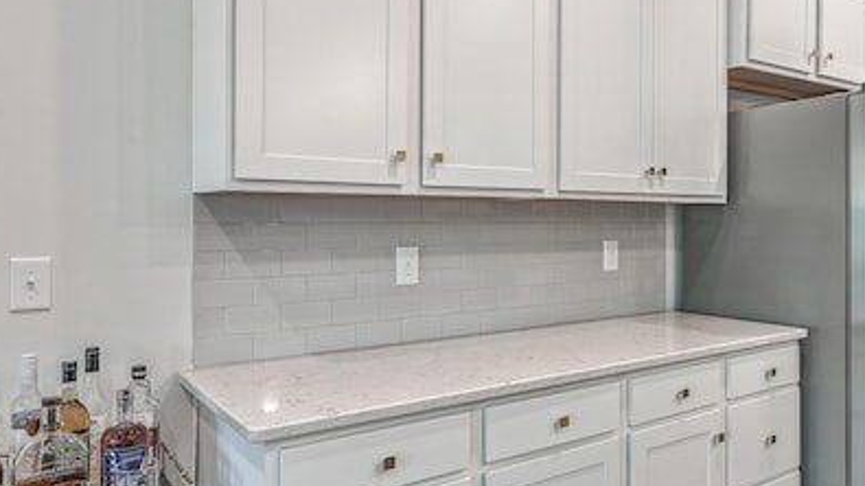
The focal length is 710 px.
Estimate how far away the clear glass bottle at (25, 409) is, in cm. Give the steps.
Endpoints: (36, 354), (15, 452)
Physical size ~ 21.9 cm
Size in pixels = sqrt((36 - 15)**2 + (452 - 354)**2) = 100 px
Depth = focal length * physical size / size in pixels = 710 * 21.9 / 100 = 155.5 cm
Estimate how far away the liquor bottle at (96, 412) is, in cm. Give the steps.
Endpoints: (88, 345), (98, 466)
Physical size ~ 29.1 cm
Size in pixels = sqrt((98 - 88)**2 + (466 - 345)**2) = 121 px
Depth = focal length * physical size / size in pixels = 710 * 29.1 / 121 = 170.8 cm
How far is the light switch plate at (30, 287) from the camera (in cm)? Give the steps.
Endpoints: (30, 256), (30, 311)
Physical size ~ 13.0 cm
Size in pixels = 311 - 256 = 55 px
Depth = focal length * physical size / size in pixels = 710 * 13.0 / 55 = 167.8 cm
